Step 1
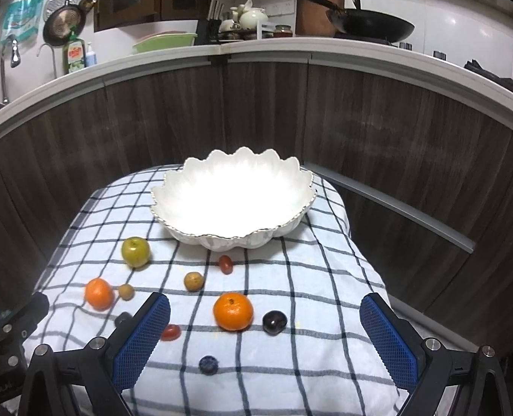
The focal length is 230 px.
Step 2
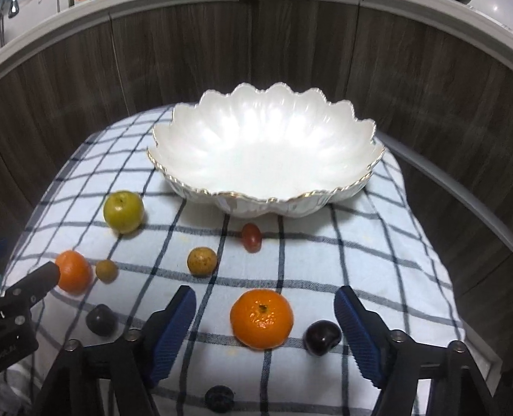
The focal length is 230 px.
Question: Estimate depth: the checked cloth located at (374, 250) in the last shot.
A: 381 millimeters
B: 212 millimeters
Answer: B: 212 millimeters

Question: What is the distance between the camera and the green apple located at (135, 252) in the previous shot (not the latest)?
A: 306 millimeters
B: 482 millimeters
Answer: A: 306 millimeters

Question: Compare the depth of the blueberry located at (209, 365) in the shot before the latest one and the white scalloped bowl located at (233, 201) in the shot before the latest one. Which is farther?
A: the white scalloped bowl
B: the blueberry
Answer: A: the white scalloped bowl

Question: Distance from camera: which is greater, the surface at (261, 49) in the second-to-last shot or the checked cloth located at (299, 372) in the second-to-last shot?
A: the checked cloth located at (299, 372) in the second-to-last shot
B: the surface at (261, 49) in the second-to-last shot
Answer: B: the surface at (261, 49) in the second-to-last shot

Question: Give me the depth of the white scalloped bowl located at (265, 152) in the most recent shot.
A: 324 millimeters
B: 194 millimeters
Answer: A: 324 millimeters

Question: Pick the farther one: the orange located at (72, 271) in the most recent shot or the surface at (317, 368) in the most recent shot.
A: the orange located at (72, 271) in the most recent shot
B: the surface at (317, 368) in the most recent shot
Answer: A: the orange located at (72, 271) in the most recent shot

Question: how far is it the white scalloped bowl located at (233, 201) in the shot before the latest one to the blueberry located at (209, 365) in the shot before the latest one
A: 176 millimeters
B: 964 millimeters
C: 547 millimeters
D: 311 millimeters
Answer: D: 311 millimeters

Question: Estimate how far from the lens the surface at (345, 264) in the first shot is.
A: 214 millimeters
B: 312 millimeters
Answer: B: 312 millimeters

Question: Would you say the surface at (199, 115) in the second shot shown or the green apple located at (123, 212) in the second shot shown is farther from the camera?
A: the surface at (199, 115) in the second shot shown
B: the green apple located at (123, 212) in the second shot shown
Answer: A: the surface at (199, 115) in the second shot shown

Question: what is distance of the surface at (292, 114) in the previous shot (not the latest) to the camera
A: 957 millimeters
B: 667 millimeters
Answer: B: 667 millimeters

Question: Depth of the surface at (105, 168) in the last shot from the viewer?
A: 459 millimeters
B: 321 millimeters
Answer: B: 321 millimeters

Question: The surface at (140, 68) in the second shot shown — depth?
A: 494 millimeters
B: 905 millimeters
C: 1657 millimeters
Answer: A: 494 millimeters

